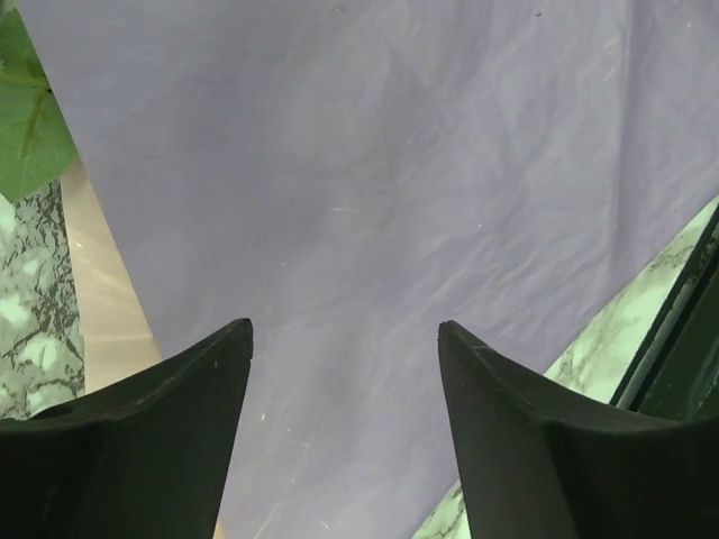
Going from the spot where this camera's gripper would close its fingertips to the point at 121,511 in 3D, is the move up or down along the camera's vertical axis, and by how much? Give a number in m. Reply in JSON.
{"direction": "down", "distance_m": 0.019}

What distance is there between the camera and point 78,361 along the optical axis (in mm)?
220

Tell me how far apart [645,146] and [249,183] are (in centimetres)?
25.2

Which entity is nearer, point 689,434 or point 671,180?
point 689,434

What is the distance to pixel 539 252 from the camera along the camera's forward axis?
284 mm

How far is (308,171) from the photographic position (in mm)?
225

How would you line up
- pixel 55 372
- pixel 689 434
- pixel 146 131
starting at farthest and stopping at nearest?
pixel 55 372
pixel 146 131
pixel 689 434

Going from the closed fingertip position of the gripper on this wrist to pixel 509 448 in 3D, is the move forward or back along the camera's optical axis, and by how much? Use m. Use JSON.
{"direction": "back", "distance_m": 0.070}

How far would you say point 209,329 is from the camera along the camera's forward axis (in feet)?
0.77

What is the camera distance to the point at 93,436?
62 mm

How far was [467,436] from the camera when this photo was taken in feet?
0.36

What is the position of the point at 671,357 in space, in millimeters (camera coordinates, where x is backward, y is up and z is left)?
(-358, -68, -254)

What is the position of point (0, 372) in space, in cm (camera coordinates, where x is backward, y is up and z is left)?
(-21.1, -4.7, 17.6)

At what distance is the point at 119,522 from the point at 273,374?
185 mm

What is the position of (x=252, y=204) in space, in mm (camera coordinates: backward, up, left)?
(-222, 35, 56)

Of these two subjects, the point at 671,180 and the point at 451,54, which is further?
the point at 671,180

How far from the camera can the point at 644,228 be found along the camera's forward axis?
30.5 centimetres

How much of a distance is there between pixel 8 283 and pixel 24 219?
0.104 ft

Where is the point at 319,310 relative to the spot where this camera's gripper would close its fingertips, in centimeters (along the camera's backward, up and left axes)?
(-10.2, -0.1, 1.8)

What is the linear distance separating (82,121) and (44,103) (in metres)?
0.03

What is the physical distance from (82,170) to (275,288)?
105 mm

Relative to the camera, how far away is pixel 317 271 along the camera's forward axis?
24.3 centimetres

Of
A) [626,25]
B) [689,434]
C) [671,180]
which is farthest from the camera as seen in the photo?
[671,180]

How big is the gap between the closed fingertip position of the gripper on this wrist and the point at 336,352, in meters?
0.12

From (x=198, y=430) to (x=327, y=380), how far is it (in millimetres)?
169

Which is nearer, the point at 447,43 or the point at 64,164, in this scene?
the point at 64,164

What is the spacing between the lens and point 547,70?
24.6 cm
